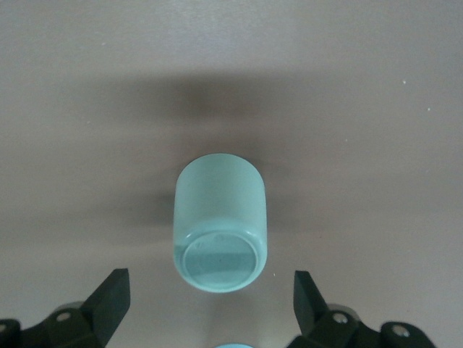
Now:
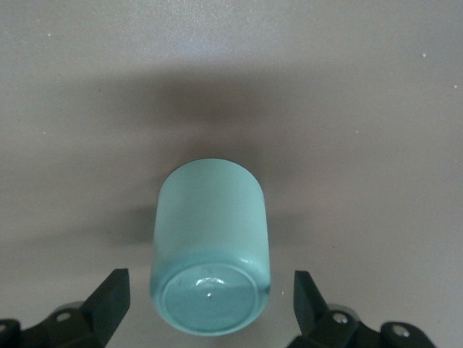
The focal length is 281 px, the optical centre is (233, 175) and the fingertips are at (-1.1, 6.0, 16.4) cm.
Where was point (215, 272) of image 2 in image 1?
[225, 239]
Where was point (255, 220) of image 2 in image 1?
[257, 204]
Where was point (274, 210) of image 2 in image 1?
[272, 199]
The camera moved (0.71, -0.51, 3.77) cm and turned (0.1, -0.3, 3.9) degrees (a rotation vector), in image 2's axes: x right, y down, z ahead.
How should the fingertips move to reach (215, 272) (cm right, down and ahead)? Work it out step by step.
In image 1: (225, 239)
Lens distortion: small
Corrected for the turn = (225, 239) rotated by (-0.1, 0.3, -3.9) degrees = (231, 240)
Shift in y = 240 - 272 = -32 px
Pixels from centre = 240 - 175 = 65 px
Depth = (focal length · move down - pixels from centre · move ahead) / shift = (281 · (-0.51) - 65 · 3.77) / (-32) = (-143.31 - 245.05) / (-32) = -388.36 / (-32) = 12.1 cm
Right of the camera = (x - centre x) · depth / focal length = (215 - 233) · 12.1 / 281 = -0.8 cm
Down from the camera = (y - centre y) · depth / focal length = (272 - 175) · 12.1 / 281 = 4.2 cm
From the fingertips = (right, down, depth) - fingertips = (-0.8, 4.2, 12.1) - (-1.1, 6.0, 16.4) = (0.3, -1.8, -4.3) cm
Between the fingers? no
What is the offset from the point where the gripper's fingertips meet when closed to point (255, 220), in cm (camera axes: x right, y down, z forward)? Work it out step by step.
In image 1: (257, 204)
Lens distortion: small
Corrected for the turn = (257, 204) rotated by (-0.1, 0.3, -3.9) degrees = (260, 203)
Shift in y = 203 - 220 = -17 px
Pixels from centre = 203 - 175 = 28 px
Depth = (focal length · move down - pixels from centre · move ahead) / shift = (281 · (-0.51) - 28 · 3.77) / (-17) = (-143.31 - 105.56) / (-17) = -248.87 / (-17) = 14.6 cm
Right of the camera = (x - centre x) · depth / focal length = (255 - 233) · 14.6 / 281 = 1.1 cm
Down from the camera = (y - centre y) · depth / focal length = (220 - 175) · 14.6 / 281 = 2.3 cm
From the fingertips = (right, down, depth) - fingertips = (1.1, 2.3, 14.6) - (-1.1, 6.0, 16.4) = (2.2, -3.7, -1.8) cm
Between the fingers? no
